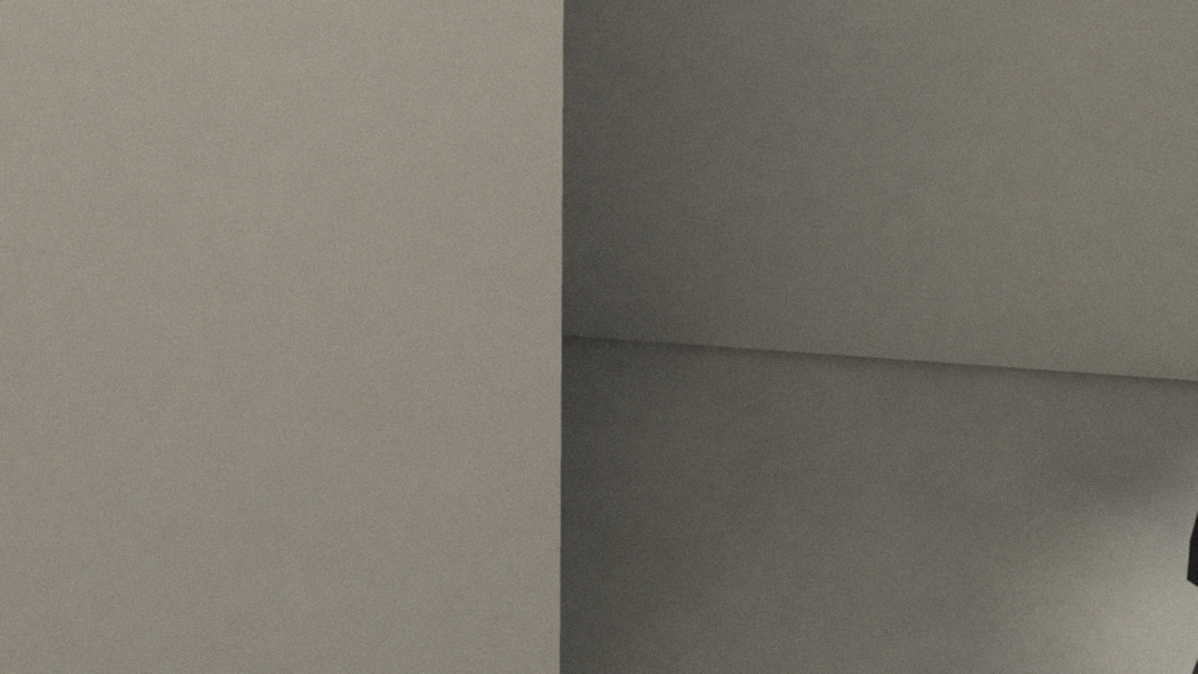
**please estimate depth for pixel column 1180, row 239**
~1.61 m.

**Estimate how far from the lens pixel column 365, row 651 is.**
~1.32 m.

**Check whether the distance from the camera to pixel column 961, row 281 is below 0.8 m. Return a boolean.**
False

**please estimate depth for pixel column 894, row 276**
~1.65 m.

